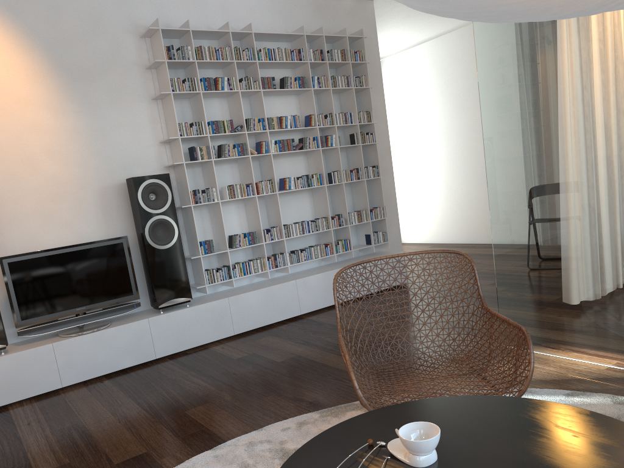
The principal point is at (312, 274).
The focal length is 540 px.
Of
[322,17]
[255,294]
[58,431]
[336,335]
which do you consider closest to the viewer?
[58,431]

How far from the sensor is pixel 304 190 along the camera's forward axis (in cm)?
499

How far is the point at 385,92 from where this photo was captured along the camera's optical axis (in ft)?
26.5

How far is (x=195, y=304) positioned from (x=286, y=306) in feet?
2.61

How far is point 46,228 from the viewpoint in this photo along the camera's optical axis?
378 centimetres

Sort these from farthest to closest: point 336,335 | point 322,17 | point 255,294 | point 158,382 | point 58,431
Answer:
point 322,17, point 255,294, point 336,335, point 158,382, point 58,431

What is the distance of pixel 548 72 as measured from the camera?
8.61ft

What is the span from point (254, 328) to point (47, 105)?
221 cm

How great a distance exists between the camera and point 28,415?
10.5 ft

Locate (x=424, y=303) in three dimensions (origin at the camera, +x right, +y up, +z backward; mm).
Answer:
(933, -243, -4471)

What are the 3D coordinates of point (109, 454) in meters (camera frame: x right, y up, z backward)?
(-0.95, -0.84, -2.52)

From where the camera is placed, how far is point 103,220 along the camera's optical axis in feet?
13.1

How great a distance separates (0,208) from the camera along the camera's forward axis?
362cm

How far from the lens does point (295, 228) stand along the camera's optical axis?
4722 millimetres

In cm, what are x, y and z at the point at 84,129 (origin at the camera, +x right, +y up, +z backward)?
(-164, 105, -389)

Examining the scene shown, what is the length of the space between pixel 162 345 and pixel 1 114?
6.22 feet

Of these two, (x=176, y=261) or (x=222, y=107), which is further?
(x=222, y=107)

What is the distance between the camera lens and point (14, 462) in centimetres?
258

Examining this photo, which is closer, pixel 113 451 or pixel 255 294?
pixel 113 451

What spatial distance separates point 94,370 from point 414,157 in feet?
18.6

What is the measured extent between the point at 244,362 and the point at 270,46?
2.81 metres

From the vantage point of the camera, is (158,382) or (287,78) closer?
(158,382)

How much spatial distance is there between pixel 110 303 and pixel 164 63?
1810 millimetres
